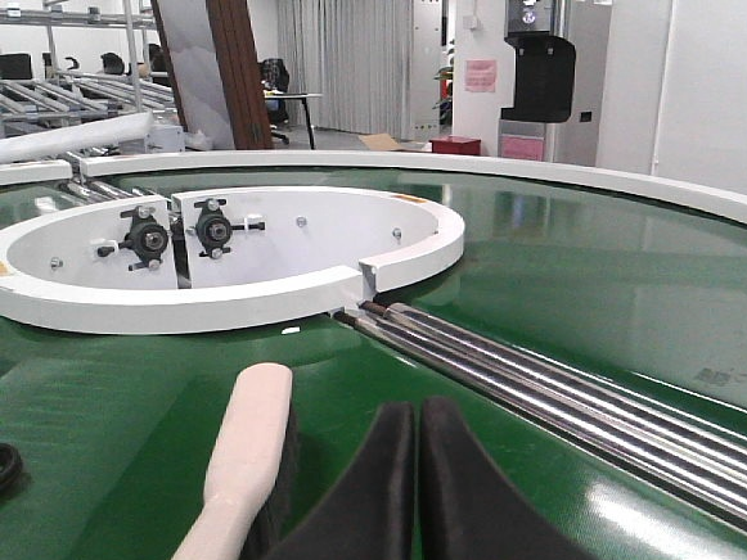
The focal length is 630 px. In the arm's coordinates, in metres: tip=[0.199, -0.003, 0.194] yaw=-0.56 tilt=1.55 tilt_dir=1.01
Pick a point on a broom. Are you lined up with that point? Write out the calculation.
Broom: at (238, 475)
Going straight down, the gripper lands: below the picture
Offset right in the picture ≈ -0.084 m
Offset up in the picture ≈ 0.162 m
Picture right, in the arm's axes = (cos(yaw), sin(yaw)) = (cos(-0.56), sin(-0.56)) = (0.847, -0.531)
Picture up, in the arm's axes = (-sin(yaw), cos(yaw)) = (0.531, 0.847)
Move = offset right * picture right + offset up * picture up = -0.084 * (0.847, -0.531) + 0.162 * (0.531, 0.847) = (0.015, 0.182) m
Target = tip + move = (0.199, -0.003) + (0.015, 0.182) = (0.214, 0.179) m
Length of the move = sqrt(0.015^2 + 0.182^2) = 0.183 m
Lined up (within 0.02 m)? 0.183 >= 0.02, so no
